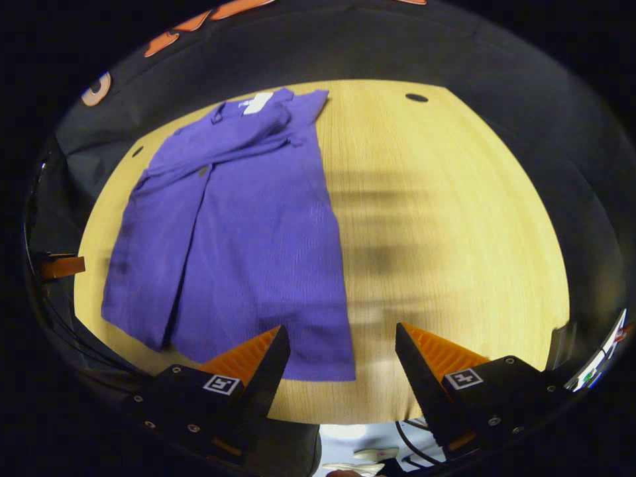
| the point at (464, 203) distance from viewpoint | 21.4 cm |
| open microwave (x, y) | No open microwave visible |
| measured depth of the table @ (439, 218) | 20.9 cm |
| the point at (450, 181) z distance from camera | 23.1 cm |
